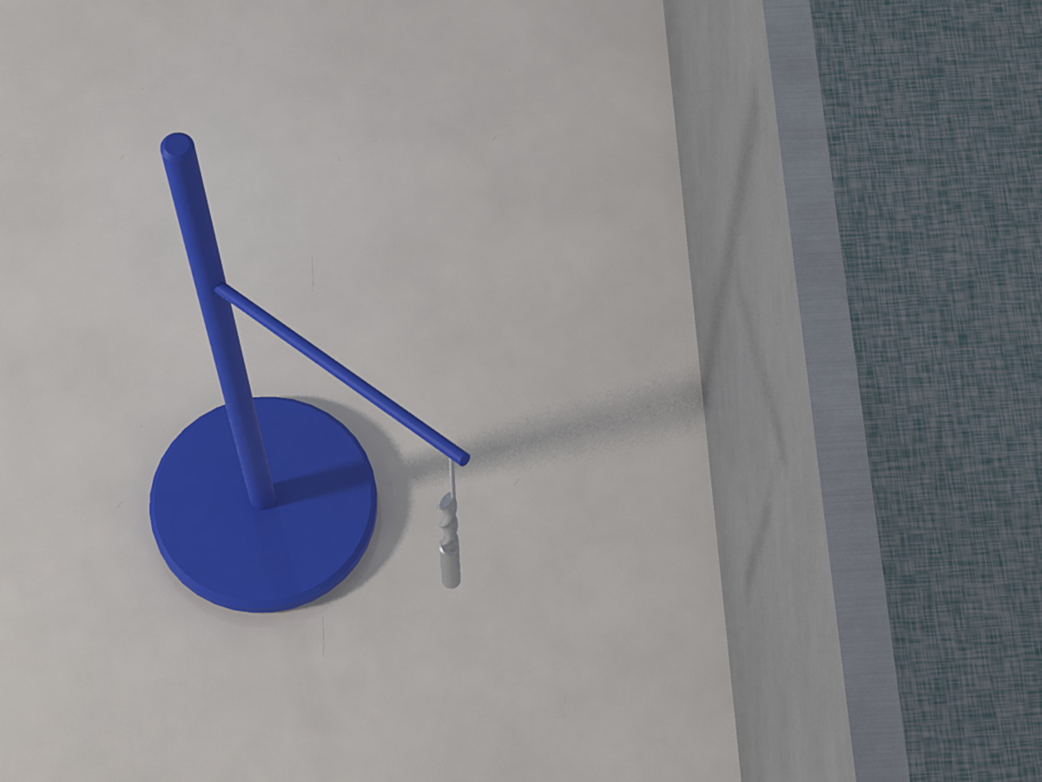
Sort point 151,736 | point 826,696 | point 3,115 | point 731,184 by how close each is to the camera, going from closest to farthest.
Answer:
point 826,696, point 731,184, point 151,736, point 3,115

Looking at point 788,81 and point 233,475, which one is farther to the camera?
point 233,475

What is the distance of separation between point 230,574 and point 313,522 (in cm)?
5.3

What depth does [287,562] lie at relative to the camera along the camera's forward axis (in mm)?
1325

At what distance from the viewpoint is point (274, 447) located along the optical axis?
4.438 feet

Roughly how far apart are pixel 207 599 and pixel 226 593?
14mm

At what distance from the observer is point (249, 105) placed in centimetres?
145.8

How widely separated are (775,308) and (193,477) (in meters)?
0.415

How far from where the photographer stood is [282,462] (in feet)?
4.426

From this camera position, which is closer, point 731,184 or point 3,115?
point 731,184

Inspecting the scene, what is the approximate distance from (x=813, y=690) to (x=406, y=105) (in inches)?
22.39

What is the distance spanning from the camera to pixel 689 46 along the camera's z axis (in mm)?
1355

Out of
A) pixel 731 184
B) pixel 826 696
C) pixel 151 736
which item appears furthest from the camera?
pixel 151 736

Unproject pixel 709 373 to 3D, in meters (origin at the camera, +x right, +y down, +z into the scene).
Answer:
(0.103, -0.010, 1.338)

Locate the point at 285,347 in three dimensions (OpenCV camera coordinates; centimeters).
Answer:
(-13.4, -2.5, 139.3)

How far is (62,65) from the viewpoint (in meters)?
1.469

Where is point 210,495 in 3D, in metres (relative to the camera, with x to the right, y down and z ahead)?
(-0.170, 0.057, 1.341)

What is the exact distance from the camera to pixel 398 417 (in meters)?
1.026

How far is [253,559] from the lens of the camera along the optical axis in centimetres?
132.6

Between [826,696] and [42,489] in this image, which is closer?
[826,696]

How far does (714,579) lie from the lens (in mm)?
1338

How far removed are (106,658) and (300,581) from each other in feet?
0.366
